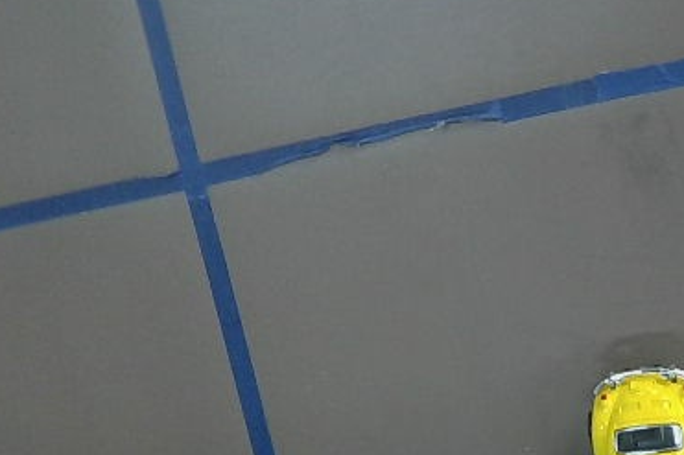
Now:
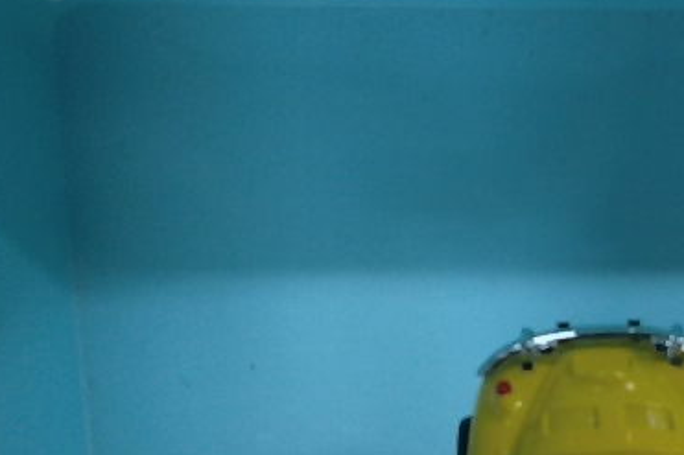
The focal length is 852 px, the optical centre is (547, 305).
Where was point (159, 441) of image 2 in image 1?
out of view
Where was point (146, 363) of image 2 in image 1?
out of view
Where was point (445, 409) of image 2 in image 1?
out of view
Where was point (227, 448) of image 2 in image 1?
out of view
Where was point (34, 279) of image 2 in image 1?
out of view
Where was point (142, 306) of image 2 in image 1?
out of view
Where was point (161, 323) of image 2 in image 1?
out of view
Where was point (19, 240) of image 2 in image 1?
out of view
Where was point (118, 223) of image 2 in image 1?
out of view
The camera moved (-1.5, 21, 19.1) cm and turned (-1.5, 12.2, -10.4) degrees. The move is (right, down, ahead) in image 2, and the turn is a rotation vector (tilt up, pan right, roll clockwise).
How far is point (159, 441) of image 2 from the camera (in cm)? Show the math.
In image 1: out of view, so can't triangulate
Depth by eye ~ 19.9 cm
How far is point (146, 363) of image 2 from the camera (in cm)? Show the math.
In image 1: out of view, so can't triangulate
Depth by eye ~ 19.5 cm
